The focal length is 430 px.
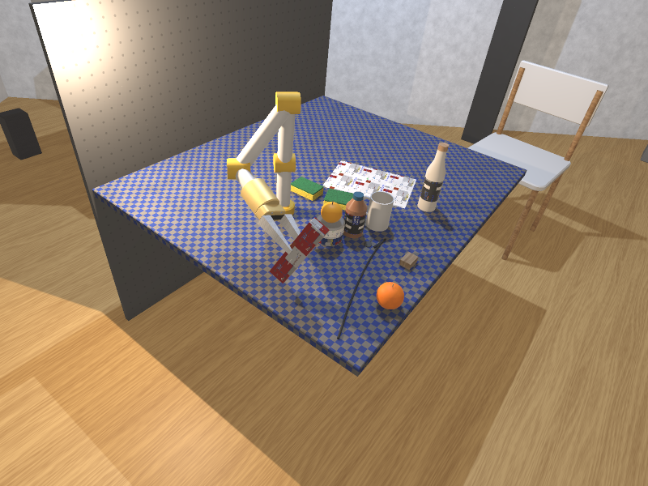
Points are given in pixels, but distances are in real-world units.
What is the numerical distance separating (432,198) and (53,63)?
45.29 inches

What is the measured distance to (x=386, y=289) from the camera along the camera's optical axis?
1.064 metres

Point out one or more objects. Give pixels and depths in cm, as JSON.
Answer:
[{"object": "bottle", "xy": [355, 216], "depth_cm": 125.8}, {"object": "box", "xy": [299, 249], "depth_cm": 102.7}, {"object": "sponge", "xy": [307, 188], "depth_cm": 144.8}]

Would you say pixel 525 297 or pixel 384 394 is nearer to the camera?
pixel 384 394

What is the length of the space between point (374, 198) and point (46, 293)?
1484 millimetres

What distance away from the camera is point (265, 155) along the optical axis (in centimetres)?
166.1

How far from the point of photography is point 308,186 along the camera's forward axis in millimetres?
1456

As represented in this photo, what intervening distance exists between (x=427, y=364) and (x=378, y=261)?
716mm

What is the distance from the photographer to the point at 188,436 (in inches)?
56.72

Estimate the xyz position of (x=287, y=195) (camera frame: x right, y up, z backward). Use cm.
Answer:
(-11.2, 14.4, -132.1)

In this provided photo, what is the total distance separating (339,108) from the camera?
6.821 ft

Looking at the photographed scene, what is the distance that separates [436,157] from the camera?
1.353m

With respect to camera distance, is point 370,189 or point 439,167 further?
point 370,189

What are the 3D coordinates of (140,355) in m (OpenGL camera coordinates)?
(-0.703, -0.430, -1.665)

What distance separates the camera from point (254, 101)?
1813mm

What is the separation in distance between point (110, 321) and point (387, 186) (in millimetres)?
1237

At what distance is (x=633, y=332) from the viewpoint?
6.475ft

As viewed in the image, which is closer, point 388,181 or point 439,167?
point 439,167
